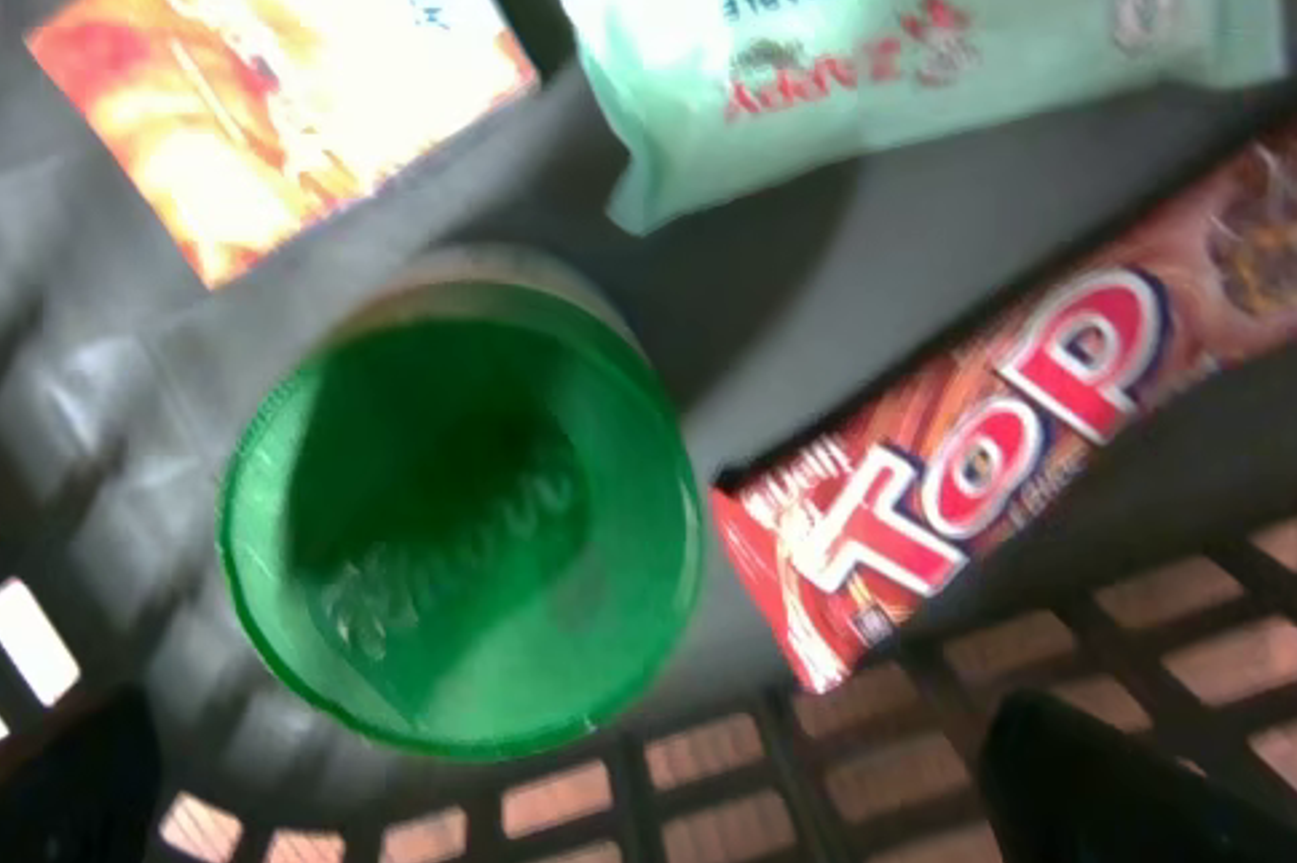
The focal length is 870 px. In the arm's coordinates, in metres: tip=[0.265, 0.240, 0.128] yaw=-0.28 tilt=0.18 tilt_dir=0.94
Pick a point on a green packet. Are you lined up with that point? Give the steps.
Green packet: at (786, 57)
Going straight down, the gripper lands at: (546, 616)
Error right in the picture ~ 0.045 m
Error up in the picture ~ 0.079 m
Picture right, in the arm's axes = (cos(yaw), sin(yaw)) = (cos(-0.28), sin(-0.28)) = (0.961, -0.276)
Picture up, in the arm's axes = (-sin(yaw), cos(yaw)) = (0.276, 0.961)
Move = error right * picture right + error up * picture up = 0.045 * (0.961, -0.276) + 0.079 * (0.276, 0.961) = (0.065, 0.063) m
Target = tip + move = (0.265, 0.240) + (0.065, 0.063) = (0.330, 0.303) m
Length of the move = sqrt(0.065**2 + 0.063**2) = 0.091 m
Lined up (within 0.02 m)? 0.091 >= 0.02, so no
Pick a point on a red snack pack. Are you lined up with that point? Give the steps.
Red snack pack: at (1274, 250)
Going straight down, the gripper lands at: (546, 616)
Error right in the picture ~ 0.150 m
Error up in the picture ~ 0.044 m
Picture right, in the arm's axes = (cos(yaw), sin(yaw)) = (cos(-0.28), sin(-0.28)) = (0.961, -0.276)
Picture up, in the arm's axes = (-sin(yaw), cos(yaw)) = (0.276, 0.961)
Move = error right * picture right + error up * picture up = 0.150 * (0.961, -0.276) + 0.044 * (0.276, 0.961) = (0.156, 0.001) m
Target = tip + move = (0.265, 0.240) + (0.156, 0.001) = (0.421, 0.241) m
Length of the move = sqrt(0.156**2 + 0.001**2) = 0.156 m
Lined up (within 0.02 m)? 0.156 >= 0.02, so no
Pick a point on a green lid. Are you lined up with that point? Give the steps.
Green lid: at (459, 526)
Going straight down, the gripper lands at: (546, 616)
Error right in the picture ~ -0.012 m
Error up in the picture ~ 0.013 m
Picture right, in the arm's axes = (cos(yaw), sin(yaw)) = (cos(-0.28), sin(-0.28)) = (0.961, -0.276)
Picture up, in the arm's axes = (-sin(yaw), cos(yaw)) = (0.276, 0.961)
Move = error right * picture right + error up * picture up = -0.012 * (0.961, -0.276) + 0.013 * (0.276, 0.961) = (-0.008, 0.016) m
Target = tip + move = (0.265, 0.240) + (-0.008, 0.016) = (0.257, 0.256) m
Length of the move = sqrt((-0.008)**2 + 0.016**2) = 0.018 m
Lined up (within 0.02 m)? 0.018 < 0.02, so yes
